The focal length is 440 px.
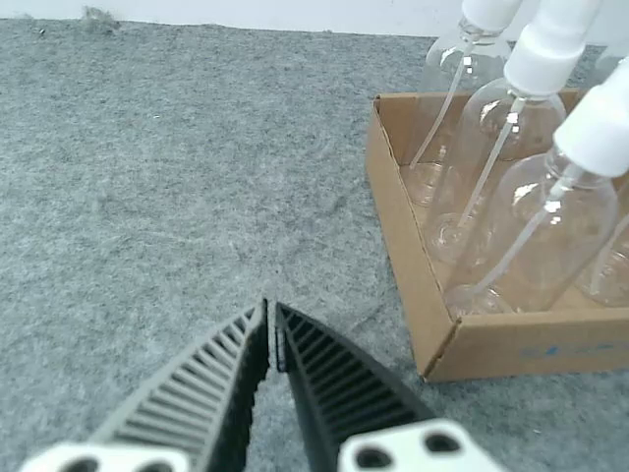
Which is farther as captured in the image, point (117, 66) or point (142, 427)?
point (117, 66)

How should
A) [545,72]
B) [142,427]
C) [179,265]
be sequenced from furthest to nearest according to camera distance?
[179,265] > [545,72] > [142,427]

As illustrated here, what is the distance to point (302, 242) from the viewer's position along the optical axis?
0.26 metres

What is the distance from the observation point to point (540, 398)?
0.21 meters

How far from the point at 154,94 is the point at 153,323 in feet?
0.67

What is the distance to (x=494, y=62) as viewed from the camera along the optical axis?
0.20 metres

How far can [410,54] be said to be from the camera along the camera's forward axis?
0.39 m

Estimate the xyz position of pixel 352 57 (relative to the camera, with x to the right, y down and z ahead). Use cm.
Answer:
(3.5, -15.9, 39.0)

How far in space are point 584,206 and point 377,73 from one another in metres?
0.26

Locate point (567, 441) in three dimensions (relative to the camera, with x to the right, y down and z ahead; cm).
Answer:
(11.2, 8.8, 19.5)

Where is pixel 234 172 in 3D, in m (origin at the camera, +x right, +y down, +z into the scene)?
(-0.053, -0.045, 0.299)

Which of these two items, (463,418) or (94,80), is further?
(94,80)

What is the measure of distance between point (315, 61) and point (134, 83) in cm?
15.1

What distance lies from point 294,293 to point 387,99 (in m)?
0.13

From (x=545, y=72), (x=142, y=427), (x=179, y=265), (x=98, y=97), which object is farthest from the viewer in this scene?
(x=98, y=97)

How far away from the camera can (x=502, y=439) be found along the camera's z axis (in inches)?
7.67

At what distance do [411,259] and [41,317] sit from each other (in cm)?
18.7

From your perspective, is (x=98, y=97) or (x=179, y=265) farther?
(x=98, y=97)

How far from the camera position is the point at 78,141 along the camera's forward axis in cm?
31.1

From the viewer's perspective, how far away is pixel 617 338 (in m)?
0.19

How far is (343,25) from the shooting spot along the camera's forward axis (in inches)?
17.46

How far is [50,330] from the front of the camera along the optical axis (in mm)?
221

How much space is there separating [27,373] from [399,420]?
19.4cm
